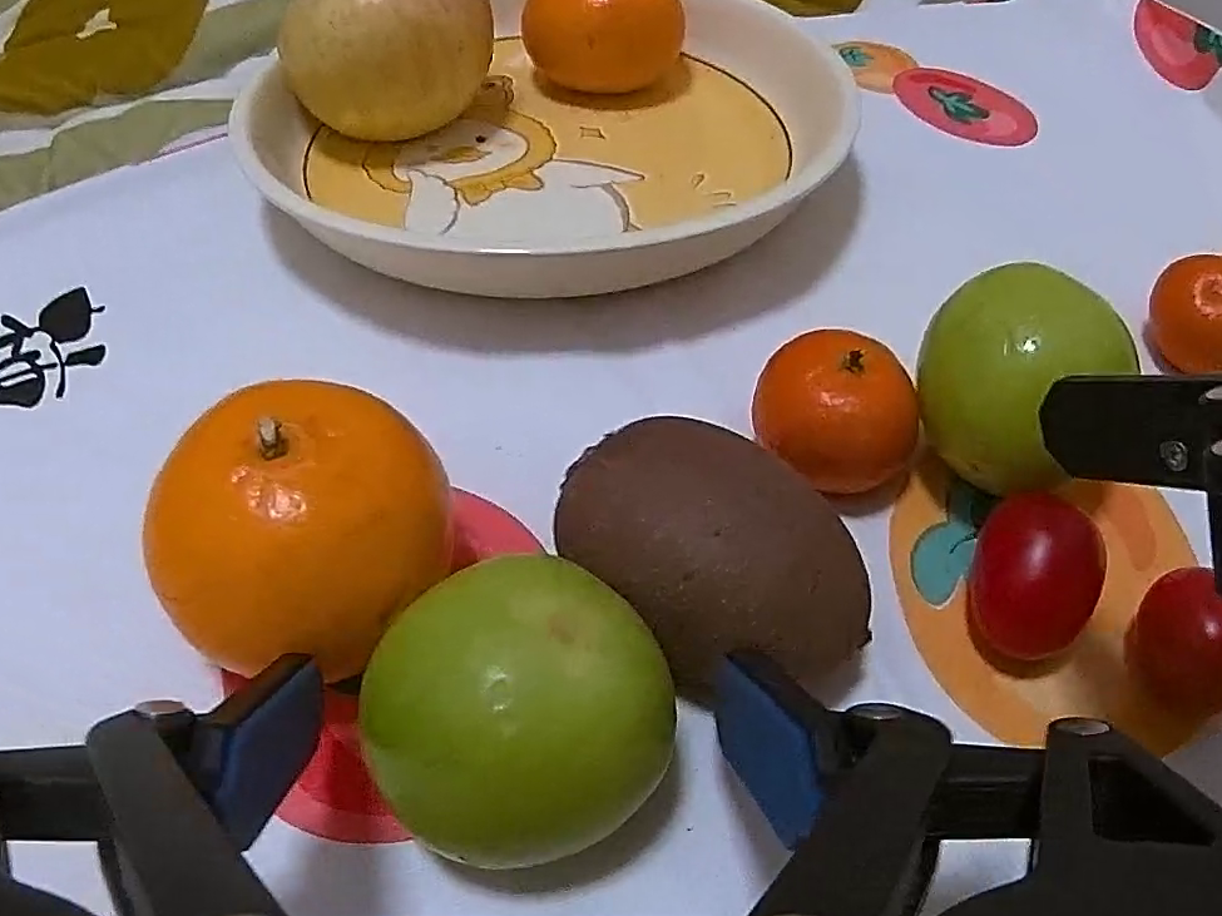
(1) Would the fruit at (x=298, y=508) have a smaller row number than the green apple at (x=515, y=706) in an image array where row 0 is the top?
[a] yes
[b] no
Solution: a
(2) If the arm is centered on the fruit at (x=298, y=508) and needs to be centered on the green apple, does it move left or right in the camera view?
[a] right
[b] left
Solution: a
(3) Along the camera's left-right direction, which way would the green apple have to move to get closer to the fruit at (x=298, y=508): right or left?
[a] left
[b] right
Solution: a
